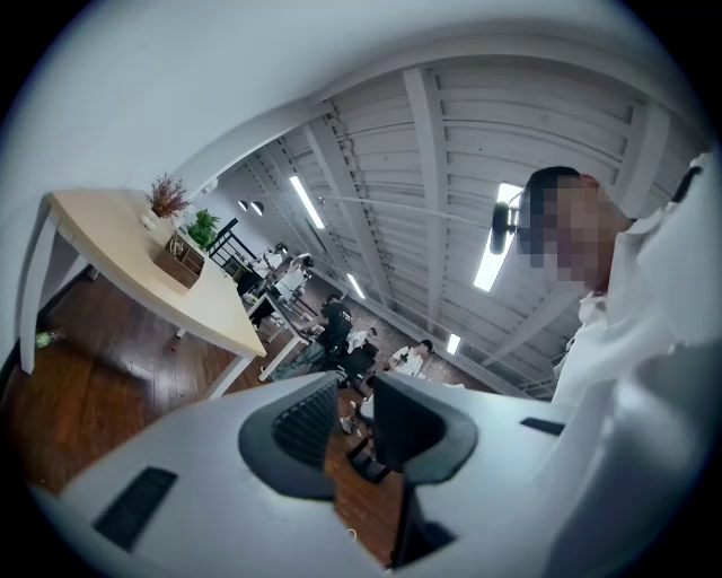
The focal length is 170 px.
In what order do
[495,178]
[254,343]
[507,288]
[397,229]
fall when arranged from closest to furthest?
[254,343] → [495,178] → [507,288] → [397,229]

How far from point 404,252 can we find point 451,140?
7.150 feet

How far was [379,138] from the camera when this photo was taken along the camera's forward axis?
1723 millimetres

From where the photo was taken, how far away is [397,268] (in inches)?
155.45

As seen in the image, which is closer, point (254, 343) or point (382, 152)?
point (254, 343)

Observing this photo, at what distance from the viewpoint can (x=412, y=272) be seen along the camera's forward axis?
365.6 centimetres

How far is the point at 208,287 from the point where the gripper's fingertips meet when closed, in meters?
1.052

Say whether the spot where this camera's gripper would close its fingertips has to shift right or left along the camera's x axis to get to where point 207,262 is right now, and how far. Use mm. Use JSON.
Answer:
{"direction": "left", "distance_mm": 1132}

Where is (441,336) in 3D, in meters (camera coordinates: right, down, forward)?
(2.298, 1.370, 4.484)

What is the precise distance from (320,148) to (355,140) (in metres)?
0.512

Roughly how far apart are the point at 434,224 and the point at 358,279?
334.3 centimetres

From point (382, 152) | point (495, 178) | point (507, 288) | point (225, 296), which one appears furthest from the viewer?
point (507, 288)

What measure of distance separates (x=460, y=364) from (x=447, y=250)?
11.021 feet

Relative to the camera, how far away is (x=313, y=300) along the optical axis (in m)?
4.852

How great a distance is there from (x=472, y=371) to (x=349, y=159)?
18.202 feet

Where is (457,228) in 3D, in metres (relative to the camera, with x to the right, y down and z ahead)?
(1.313, -0.818, 2.068)

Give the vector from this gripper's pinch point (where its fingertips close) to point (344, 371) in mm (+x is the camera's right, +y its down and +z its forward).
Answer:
(-243, 1173, 2251)

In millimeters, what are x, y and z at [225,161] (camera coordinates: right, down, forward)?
(-1342, -1258, 1189)

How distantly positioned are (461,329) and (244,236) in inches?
263.74

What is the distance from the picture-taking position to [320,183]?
3.249 metres

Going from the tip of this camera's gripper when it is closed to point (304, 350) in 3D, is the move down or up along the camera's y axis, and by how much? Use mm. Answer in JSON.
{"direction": "down", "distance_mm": 707}

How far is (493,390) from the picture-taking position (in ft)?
11.401

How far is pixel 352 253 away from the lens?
4776 mm

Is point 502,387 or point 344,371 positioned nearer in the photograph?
point 344,371

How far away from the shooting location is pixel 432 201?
67.06 inches

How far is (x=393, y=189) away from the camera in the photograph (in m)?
2.280

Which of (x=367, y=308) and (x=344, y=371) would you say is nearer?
(x=344, y=371)
